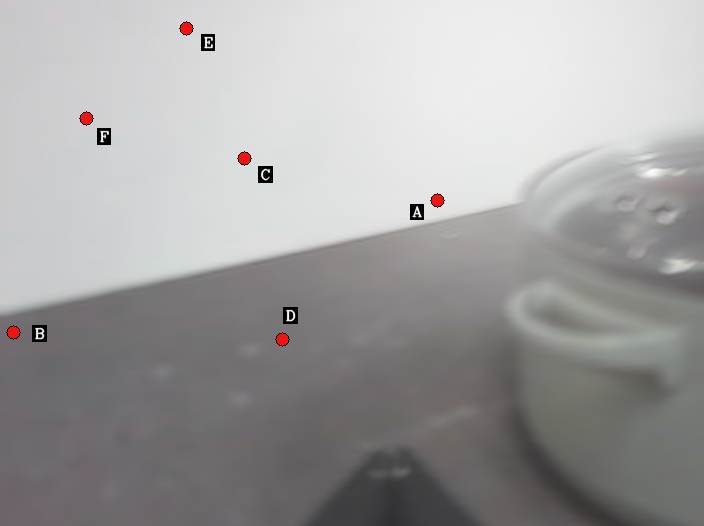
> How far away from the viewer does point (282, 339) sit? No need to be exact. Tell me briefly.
Point (282, 339) appears at a camera distance of 23 inches.
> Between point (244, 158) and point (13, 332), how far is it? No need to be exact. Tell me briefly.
The distance separating point (13, 332) and point (244, 158) is roughly 10 inches.
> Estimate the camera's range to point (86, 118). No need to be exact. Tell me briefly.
The z-distance from the camera to point (86, 118) is 27 inches.
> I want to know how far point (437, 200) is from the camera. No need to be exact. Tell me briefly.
The z-distance from the camera to point (437, 200) is 32 inches.
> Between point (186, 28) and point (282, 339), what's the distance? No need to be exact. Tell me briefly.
Between point (186, 28) and point (282, 339), the distance is 11 inches.
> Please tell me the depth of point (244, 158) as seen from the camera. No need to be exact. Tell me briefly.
The z-distance from the camera to point (244, 158) is 29 inches.
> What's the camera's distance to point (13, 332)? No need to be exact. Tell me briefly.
The depth of point (13, 332) is 26 inches.
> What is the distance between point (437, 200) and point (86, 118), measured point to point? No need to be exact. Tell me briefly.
Taking depth into account, point (437, 200) and point (86, 118) are 13 inches apart.
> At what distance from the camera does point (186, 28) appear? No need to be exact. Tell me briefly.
The range from the camera to point (186, 28) is 27 inches.
